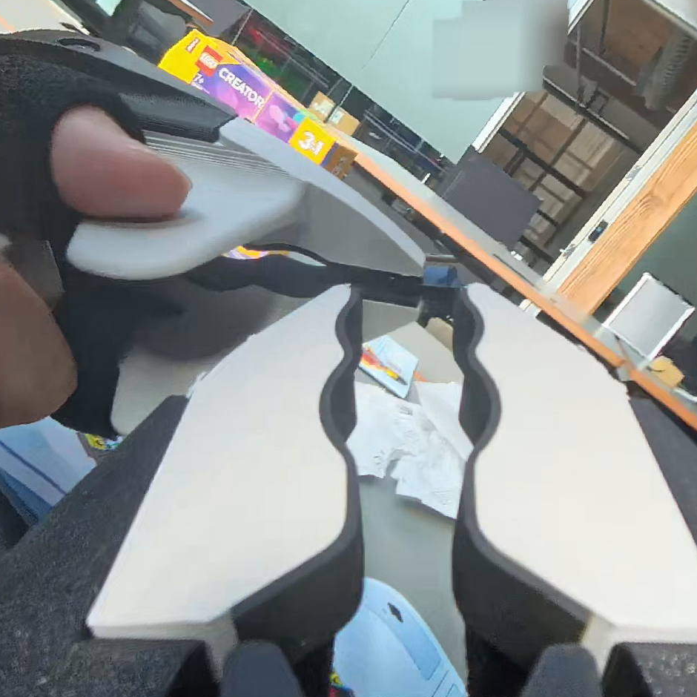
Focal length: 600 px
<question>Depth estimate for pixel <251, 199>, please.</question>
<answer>12.9 cm</answer>
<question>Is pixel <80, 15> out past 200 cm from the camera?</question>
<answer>yes</answer>
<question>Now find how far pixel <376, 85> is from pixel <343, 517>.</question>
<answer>445.6 cm</answer>
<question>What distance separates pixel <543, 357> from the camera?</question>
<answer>10.0 cm</answer>
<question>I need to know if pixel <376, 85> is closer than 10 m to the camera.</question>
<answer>yes</answer>
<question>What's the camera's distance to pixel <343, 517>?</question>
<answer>7.5 cm</answer>
